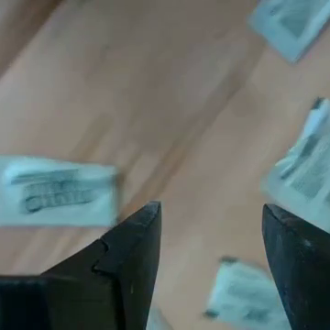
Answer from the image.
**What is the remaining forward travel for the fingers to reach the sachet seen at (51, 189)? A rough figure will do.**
4 cm

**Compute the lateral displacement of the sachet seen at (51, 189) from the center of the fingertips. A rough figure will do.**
8 cm left

